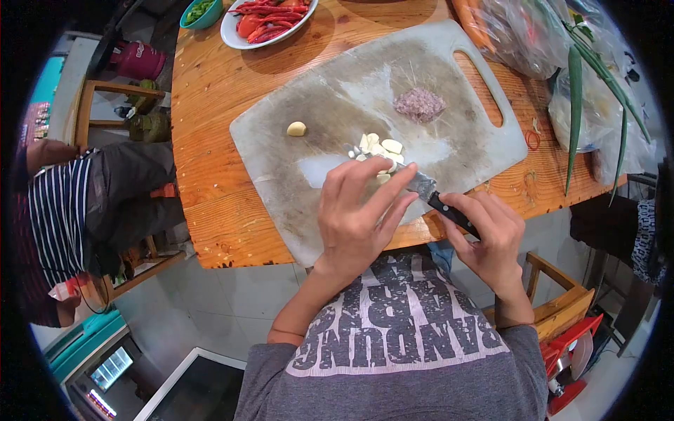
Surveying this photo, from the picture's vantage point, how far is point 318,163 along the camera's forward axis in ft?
0.90

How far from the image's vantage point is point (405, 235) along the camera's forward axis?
0.948ft

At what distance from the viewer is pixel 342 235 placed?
0.635ft

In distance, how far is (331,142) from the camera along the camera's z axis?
26.6 cm

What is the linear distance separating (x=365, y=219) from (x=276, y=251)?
18.5 centimetres

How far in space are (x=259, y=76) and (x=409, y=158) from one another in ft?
0.83

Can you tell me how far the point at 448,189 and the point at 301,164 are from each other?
19.5 cm

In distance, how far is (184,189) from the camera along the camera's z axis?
315mm

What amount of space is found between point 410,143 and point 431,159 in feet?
0.11

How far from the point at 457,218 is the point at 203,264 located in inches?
16.54

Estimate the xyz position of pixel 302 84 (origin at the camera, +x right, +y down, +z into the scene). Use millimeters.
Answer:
(-52, -172, 251)

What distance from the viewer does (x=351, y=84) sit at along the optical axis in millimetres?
245

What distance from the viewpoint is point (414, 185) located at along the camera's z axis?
230 mm

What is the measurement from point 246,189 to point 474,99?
0.36 metres

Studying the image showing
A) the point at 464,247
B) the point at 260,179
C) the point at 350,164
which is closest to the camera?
the point at 350,164

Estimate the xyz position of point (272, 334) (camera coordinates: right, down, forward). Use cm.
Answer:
(-11.6, 20.5, 30.6)

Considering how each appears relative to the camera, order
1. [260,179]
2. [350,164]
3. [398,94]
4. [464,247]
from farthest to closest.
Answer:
1. [260,179]
2. [398,94]
3. [464,247]
4. [350,164]

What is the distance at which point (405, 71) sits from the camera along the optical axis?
23.3 centimetres

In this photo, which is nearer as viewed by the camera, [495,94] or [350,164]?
[350,164]

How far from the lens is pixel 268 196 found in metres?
0.29

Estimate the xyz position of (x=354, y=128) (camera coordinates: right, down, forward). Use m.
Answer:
(0.016, -0.105, 0.259)

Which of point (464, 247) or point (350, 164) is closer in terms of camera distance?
point (350, 164)

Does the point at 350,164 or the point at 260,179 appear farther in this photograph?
the point at 260,179
